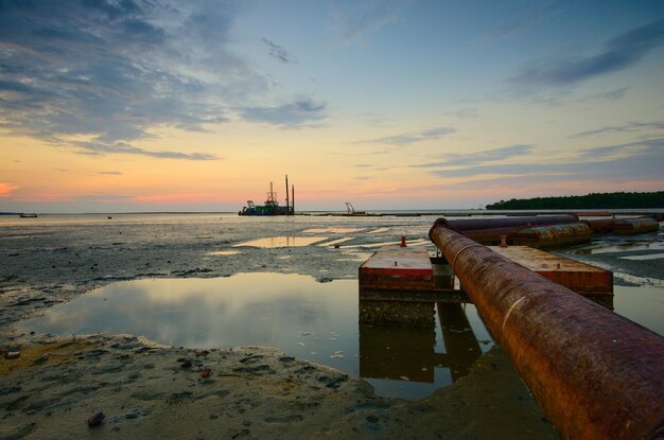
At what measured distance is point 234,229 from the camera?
42875 mm

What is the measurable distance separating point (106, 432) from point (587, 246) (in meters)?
21.9

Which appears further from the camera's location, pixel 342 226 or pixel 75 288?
pixel 342 226

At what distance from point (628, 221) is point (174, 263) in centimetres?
2875

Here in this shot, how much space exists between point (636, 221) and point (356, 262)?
24.1 metres

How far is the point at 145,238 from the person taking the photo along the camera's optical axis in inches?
1166

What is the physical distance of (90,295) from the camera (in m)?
9.26

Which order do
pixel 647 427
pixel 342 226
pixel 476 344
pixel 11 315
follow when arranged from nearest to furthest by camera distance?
pixel 647 427 → pixel 476 344 → pixel 11 315 → pixel 342 226

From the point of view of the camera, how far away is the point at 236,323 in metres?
6.69

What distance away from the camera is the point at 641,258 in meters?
14.0

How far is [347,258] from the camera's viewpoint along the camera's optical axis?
1512cm

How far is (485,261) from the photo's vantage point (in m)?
4.67

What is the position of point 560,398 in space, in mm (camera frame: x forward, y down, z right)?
(1809, 865, 1110)

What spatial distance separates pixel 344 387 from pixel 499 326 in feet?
6.37

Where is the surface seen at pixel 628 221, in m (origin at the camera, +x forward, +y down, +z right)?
(25.56, 0.07, 20.35)

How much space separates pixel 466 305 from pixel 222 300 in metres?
5.33

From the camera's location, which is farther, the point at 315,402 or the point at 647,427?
the point at 315,402

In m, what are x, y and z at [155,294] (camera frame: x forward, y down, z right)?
(9.18, 1.83, -4.35)

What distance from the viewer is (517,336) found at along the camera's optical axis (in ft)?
8.34

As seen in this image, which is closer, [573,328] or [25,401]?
[573,328]

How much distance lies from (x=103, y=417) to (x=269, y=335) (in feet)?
9.17

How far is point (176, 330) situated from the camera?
644 centimetres

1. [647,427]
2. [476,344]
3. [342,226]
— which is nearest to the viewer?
[647,427]
